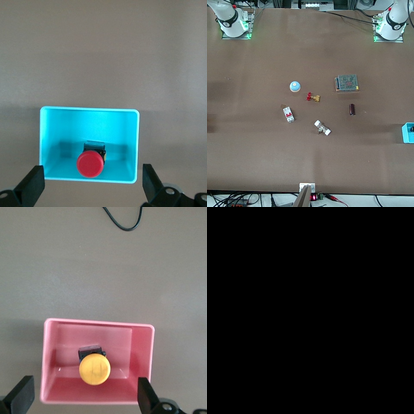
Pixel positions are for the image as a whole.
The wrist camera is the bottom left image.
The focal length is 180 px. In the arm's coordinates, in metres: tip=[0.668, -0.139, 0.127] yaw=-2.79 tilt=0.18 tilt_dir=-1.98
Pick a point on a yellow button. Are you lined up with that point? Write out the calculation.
Yellow button: pixel (94, 369)
Spot straight below the gripper: (84, 366)
Error right in the picture: about 0.011 m
Error up in the picture: about -0.004 m
Picture right, in the arm's axes = (cos(yaw), sin(yaw)) = (cos(-2.79), sin(-2.79)) = (-0.939, -0.344)
Picture up, in the arm's axes = (-sin(yaw), cos(yaw)) = (0.344, -0.939)
Move = error right * picture right + error up * picture up = 0.011 * (-0.939, -0.344) + (-0.004) * (0.344, -0.939) = (-0.012, 0.000) m
New position = tip + move = (0.668, -0.139) + (-0.012, 0.000) = (0.656, -0.139) m
Length of the move = sqrt((-0.012)^2 + 0.000^2) = 0.012 m
Lined up (within 0.02 m)? 0.012 < 0.02, so yes
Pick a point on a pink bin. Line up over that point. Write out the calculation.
Pink bin: pixel (49, 362)
Spot straight below the gripper: (84, 366)
Error right in the picture: about -0.048 m
Error up in the picture: about -0.002 m
Picture right, in the arm's axes = (cos(yaw), sin(yaw)) = (cos(-2.79), sin(-2.79)) = (-0.939, -0.344)
Picture up, in the arm's axes = (-sin(yaw), cos(yaw)) = (0.344, -0.939)
Move = error right * picture right + error up * picture up = -0.048 * (-0.939, -0.344) + (-0.002) * (0.344, -0.939) = (0.044, 0.018) m
New position = tip + move = (0.668, -0.139) + (0.044, 0.018) = (0.712, -0.121) m
Length of the move = sqrt(0.044^2 + 0.018^2) = 0.048 m
Already lined up (within 0.02 m)? 0.048 >= 0.02, so no
